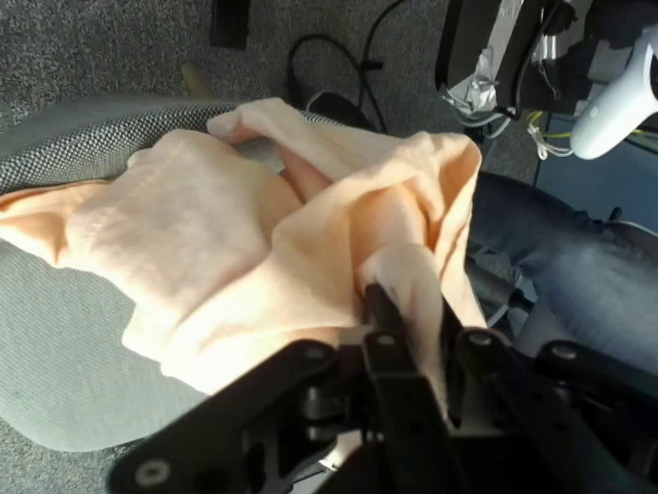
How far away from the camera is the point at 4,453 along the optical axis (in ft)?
3.684

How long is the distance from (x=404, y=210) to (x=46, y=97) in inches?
37.56

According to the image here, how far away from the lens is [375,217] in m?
0.176

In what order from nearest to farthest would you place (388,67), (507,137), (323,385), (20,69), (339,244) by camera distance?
1. (323,385)
2. (339,244)
3. (20,69)
4. (388,67)
5. (507,137)

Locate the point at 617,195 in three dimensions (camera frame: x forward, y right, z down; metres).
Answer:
(1.395, 0.782, -0.139)

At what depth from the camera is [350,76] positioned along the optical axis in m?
1.195

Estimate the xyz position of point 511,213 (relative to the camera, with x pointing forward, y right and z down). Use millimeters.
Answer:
(764, 273, -51)

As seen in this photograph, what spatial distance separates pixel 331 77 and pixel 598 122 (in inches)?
33.46

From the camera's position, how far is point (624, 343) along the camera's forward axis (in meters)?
0.692

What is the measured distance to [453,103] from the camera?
1.279 ft

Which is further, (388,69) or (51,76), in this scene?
(388,69)

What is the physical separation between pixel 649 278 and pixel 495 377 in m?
0.682

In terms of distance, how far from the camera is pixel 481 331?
0.133m

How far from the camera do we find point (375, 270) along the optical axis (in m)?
0.162

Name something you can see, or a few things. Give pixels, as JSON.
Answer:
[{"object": "rounded seat", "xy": [57, 364]}]

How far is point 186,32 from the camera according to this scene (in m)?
0.980

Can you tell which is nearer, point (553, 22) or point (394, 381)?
point (394, 381)
